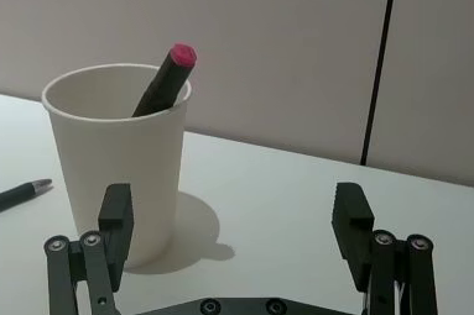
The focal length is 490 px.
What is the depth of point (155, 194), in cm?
29.4
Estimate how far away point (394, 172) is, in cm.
42.0
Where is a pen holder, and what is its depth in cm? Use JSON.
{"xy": [108, 146], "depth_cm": 26.3}
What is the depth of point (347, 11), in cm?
39.1
